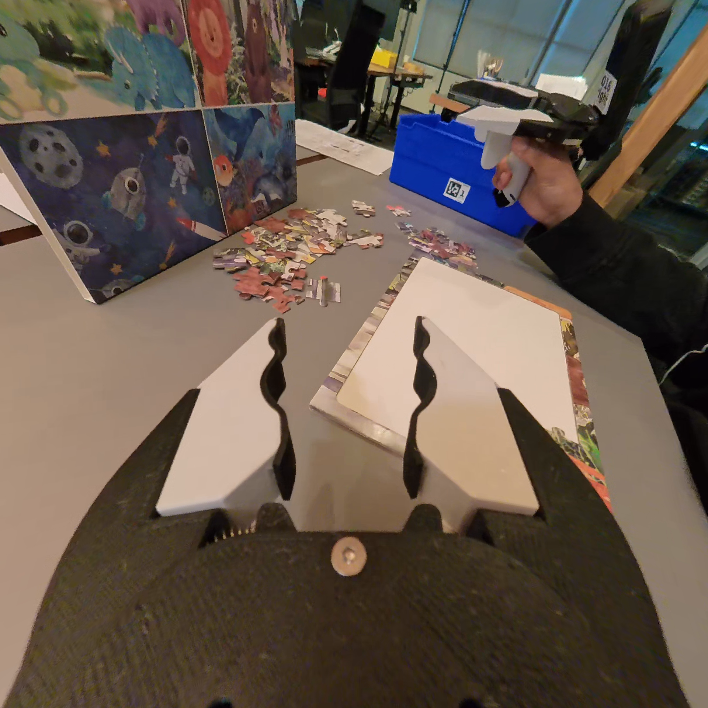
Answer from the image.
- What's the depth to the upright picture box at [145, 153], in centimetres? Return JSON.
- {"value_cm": 22.2}
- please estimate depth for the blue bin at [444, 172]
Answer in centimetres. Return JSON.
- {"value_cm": 52.5}
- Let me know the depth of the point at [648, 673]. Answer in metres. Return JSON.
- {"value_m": 0.042}
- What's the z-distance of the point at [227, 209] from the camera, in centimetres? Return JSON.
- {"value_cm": 31.5}
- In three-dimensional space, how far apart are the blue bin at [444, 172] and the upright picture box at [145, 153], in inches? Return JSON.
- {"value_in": 18.5}
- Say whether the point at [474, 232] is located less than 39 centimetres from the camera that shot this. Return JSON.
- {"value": false}
